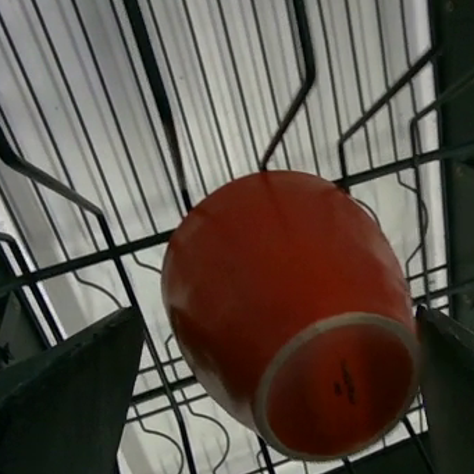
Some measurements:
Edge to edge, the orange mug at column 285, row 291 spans 5 cm.
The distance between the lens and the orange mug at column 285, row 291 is 11 cm.
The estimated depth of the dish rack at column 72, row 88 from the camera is 28 cm.
